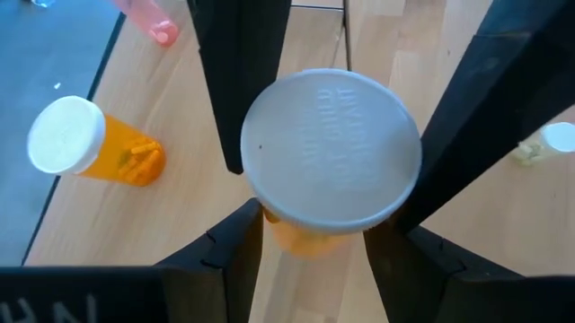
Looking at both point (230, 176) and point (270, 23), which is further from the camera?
point (230, 176)

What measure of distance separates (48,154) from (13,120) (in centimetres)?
185.8

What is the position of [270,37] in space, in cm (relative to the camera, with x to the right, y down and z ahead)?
(-0.6, -3.8, 8.6)

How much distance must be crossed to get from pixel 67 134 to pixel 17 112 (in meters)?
1.859

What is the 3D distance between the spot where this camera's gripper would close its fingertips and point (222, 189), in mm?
122

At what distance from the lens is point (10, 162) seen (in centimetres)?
142.0

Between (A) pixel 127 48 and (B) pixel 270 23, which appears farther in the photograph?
(A) pixel 127 48

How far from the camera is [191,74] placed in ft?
0.788

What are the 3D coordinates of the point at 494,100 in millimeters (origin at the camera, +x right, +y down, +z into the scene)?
(45, -14, 64)

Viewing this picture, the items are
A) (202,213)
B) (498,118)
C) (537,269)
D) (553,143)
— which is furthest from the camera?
(537,269)

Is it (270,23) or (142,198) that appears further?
(142,198)

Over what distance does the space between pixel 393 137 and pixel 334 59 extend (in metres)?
0.158

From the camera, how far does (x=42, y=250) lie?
8.97 inches

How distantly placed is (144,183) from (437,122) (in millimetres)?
210

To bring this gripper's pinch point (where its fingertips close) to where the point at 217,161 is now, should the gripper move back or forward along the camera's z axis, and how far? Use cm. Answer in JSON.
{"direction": "forward", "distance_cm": 11.2}

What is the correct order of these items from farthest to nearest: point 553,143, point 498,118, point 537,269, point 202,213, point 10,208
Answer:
point 10,208
point 537,269
point 553,143
point 202,213
point 498,118

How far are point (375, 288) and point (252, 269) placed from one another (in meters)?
0.260

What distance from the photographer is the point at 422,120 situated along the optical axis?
33.6 cm

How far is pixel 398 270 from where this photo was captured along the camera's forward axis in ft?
0.260

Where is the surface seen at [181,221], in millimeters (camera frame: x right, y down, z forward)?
(-80, 42, 215)

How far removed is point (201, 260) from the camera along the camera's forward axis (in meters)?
0.062

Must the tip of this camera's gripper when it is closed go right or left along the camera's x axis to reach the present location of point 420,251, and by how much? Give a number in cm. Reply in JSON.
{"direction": "right", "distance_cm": 2.1}

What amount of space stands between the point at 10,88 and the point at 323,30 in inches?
79.80

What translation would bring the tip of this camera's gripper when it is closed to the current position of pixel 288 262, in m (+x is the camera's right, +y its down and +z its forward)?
(-0.011, 0.092, 0.220)

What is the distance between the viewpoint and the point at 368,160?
0.076m

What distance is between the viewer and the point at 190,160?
0.741 feet

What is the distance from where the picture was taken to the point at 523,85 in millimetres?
61
